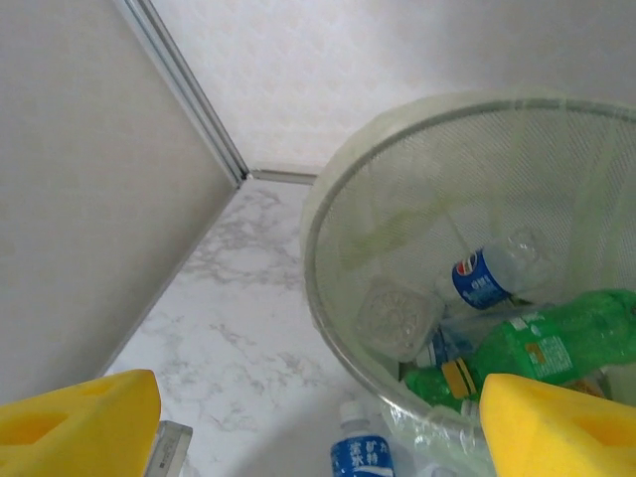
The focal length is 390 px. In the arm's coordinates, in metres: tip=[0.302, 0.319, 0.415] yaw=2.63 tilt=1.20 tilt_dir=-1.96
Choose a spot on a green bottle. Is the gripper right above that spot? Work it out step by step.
Green bottle: pixel (555, 345)
Spot straight below the gripper: below the picture
Offset right in the picture ≈ 0.115 m
Offset up in the picture ≈ 0.112 m
Picture right, in the arm's axes = (cos(yaw), sin(yaw)) = (cos(2.63), sin(2.63)) = (-0.872, 0.490)
Picture up, in the arm's axes = (-sin(yaw), cos(yaw)) = (-0.490, -0.872)
Move = offset right * picture right + offset up * picture up = 0.115 * (-0.872, 0.490) + 0.112 * (-0.490, -0.872) = (-0.155, -0.041) m
New position = tip + move = (0.302, 0.319) + (-0.155, -0.041) = (0.147, 0.278) m
Length of the move = sqrt((-0.155)^2 + (-0.041)^2) = 0.160 m
Lined up (within 0.02 m)? 0.160 >= 0.02, so no
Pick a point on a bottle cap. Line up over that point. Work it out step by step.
Bottle cap: pixel (352, 411)
Spot straight below the gripper: below the picture
Offset right in the picture ≈ -0.080 m
Offset up in the picture ≈ 0.122 m
Picture right, in the arm's axes = (cos(yaw), sin(yaw)) = (cos(2.63), sin(2.63)) = (-0.872, 0.490)
Picture up, in the arm's axes = (-sin(yaw), cos(yaw)) = (-0.490, -0.872)
Move = offset right * picture right + offset up * picture up = -0.080 * (-0.872, 0.490) + 0.122 * (-0.490, -0.872) = (0.010, -0.146) m
New position = tip + move = (0.302, 0.319) + (0.010, -0.146) = (0.312, 0.173) m
Length of the move = sqrt(0.010^2 + (-0.146)^2) = 0.146 m
Lined up already (within 0.02 m)? 0.146 >= 0.02, so no
